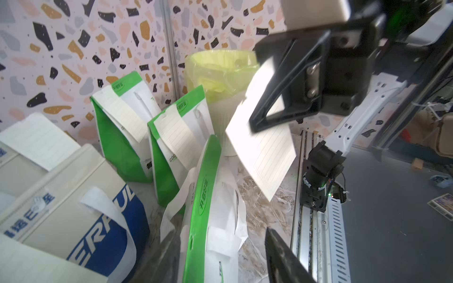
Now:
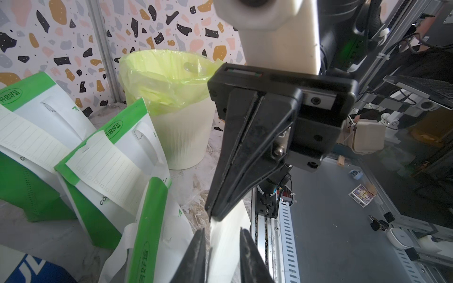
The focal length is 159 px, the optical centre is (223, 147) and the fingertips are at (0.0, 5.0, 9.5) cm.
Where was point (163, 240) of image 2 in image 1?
[217, 181]
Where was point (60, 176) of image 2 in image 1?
[149, 131]
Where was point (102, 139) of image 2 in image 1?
[174, 111]
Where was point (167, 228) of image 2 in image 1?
[221, 174]
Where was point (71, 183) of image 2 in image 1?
[155, 137]
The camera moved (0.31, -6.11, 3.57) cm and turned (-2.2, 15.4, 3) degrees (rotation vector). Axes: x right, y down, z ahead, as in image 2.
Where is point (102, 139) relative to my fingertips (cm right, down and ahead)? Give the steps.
Same point in image 1: (174, 111)
Lens distortion: small, but non-square pixels can throw off triangulation
Depth ≈ 24.7 cm
Right of the camera ≈ -18.9 cm
Down from the camera ≈ -1.1 cm
Offset = (right, down, depth) - fingertips = (-18.9, -1.1, 24.7) - (0.0, 5.0, 9.5) = (-18.9, -6.1, 15.2) cm
Between the fingers? no
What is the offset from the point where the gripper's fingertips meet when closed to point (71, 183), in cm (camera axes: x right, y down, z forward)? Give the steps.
Same point in image 1: (155, 137)
Lens distortion: small, but non-square pixels can throw off triangulation
Depth ≈ 20.6 cm
Right of the camera ≈ -19.7 cm
Down from the camera ≈ 4.3 cm
Offset = (right, down, depth) - fingertips = (-19.7, 4.3, 20.6) - (0.0, 5.0, 9.5) = (-19.7, -0.7, 11.1) cm
Between the fingers? no
